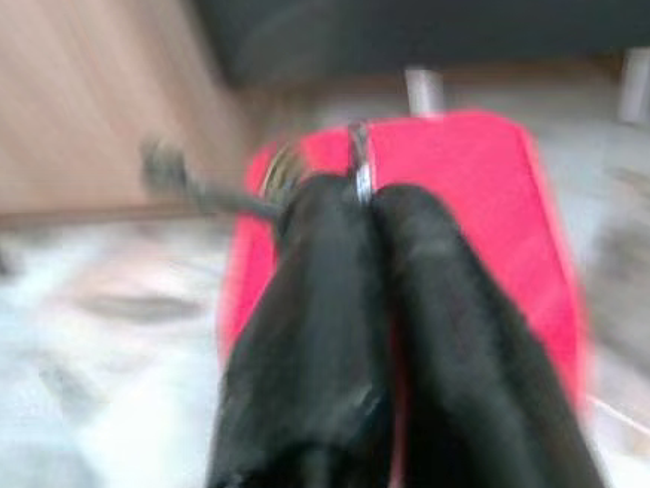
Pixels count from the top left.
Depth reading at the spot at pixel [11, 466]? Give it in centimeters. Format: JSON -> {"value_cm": 91.0}
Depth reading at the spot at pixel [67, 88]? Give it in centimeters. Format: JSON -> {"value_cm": 92.2}
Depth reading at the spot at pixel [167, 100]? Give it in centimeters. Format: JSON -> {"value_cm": 91.2}
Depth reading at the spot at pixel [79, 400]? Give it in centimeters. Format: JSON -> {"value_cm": 95.6}
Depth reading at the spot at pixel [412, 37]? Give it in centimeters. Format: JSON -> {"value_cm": 95.3}
